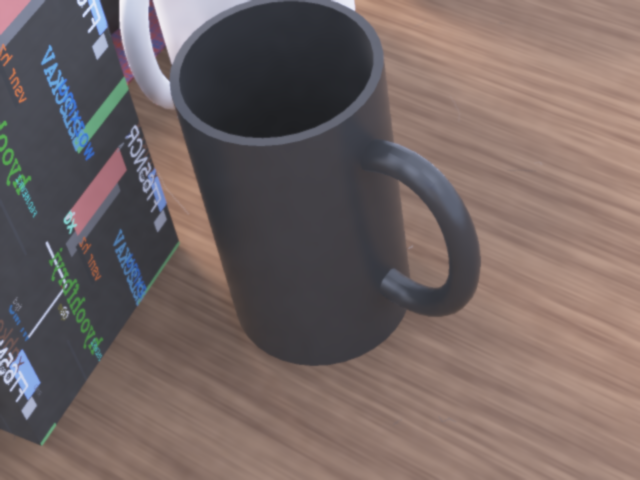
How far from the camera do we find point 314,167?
382mm

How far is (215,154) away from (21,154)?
0.198 ft

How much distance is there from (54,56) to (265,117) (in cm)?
8.2

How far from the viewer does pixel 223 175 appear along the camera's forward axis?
39.0 centimetres

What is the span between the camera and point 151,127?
54.5cm

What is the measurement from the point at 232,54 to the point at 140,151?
5.7 cm

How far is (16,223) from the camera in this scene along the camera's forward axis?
1.318ft

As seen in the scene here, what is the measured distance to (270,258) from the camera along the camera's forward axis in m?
0.414

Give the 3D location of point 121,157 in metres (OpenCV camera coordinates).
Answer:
(-0.068, -0.028, 0.446)

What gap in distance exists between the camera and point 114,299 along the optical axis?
469mm

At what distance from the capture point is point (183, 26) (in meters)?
0.510

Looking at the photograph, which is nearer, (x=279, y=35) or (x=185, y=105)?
(x=185, y=105)

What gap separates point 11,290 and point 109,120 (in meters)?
0.066

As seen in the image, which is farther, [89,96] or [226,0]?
[226,0]

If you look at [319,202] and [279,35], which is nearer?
[319,202]

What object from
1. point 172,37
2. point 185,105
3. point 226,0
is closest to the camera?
point 185,105

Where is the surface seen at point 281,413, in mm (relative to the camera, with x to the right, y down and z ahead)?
(-13, 60, 449)

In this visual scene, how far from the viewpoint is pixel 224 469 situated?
438mm

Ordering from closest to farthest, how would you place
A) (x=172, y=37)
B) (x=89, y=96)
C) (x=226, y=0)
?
(x=89, y=96) → (x=226, y=0) → (x=172, y=37)

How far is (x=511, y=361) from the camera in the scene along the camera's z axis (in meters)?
0.450

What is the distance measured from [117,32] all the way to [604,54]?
214 millimetres

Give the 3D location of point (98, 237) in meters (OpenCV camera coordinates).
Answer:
(-0.076, -0.001, 0.447)

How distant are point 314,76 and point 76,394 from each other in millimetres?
141
